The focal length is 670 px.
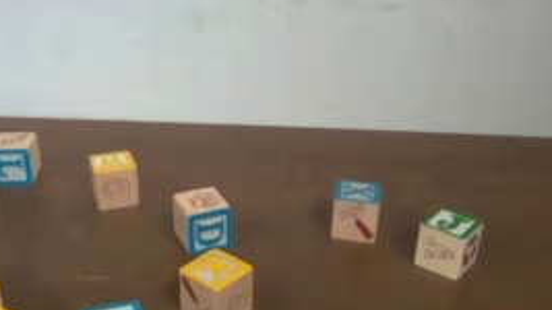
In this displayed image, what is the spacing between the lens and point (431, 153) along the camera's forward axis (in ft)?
1.93

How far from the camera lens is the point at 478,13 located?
58.1 centimetres

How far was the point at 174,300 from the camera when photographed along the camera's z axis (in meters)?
0.39

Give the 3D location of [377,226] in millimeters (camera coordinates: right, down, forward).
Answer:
(67, 48, 448)

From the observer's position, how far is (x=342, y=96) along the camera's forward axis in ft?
2.02

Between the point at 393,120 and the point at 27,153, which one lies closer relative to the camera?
the point at 27,153

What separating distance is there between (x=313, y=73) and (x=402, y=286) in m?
0.26

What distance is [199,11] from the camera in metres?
0.59

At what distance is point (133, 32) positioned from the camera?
597 millimetres

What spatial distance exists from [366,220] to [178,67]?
25.1cm

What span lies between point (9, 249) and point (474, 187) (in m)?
0.35

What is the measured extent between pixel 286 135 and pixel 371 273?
217 millimetres

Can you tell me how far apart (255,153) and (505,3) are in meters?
0.24

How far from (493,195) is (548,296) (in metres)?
0.13

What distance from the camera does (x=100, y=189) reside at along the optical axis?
47.7 cm

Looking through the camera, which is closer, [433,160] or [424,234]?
[424,234]

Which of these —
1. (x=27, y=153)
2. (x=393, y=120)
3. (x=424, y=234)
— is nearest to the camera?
(x=424, y=234)

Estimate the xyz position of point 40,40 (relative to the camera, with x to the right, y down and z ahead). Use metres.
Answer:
(-0.211, -0.102, 0.602)

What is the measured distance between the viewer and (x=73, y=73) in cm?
61.5

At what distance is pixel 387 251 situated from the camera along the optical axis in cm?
44.5

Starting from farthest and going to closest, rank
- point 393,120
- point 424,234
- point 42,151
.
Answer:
point 393,120 → point 42,151 → point 424,234

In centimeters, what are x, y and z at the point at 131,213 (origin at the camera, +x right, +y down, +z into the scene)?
(-10.5, 4.3, 48.0)

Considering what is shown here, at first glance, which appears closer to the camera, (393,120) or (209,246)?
(209,246)
